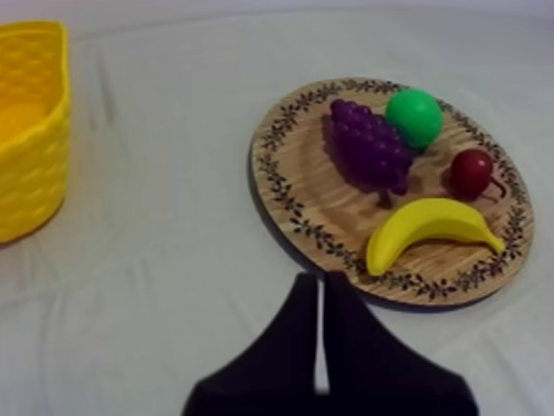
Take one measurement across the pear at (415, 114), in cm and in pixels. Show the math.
Physical size: about 6.8 cm
Endpoints: (397, 93), (435, 138)
Apparent size = sqrt((435 - 397)^2 + (138 - 93)^2) = 59 px
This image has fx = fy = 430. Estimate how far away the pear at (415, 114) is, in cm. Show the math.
Distance = focal length * physical size / apparent size = 430 * 6.8 / 59 = 49.6 cm
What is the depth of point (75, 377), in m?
0.27
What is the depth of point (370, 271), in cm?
35.0
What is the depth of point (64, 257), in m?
0.33
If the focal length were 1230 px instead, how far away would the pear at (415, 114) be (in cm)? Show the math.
Distance = focal length * physical size / apparent size = 1230 * 6.8 / 59 = 141.8 cm
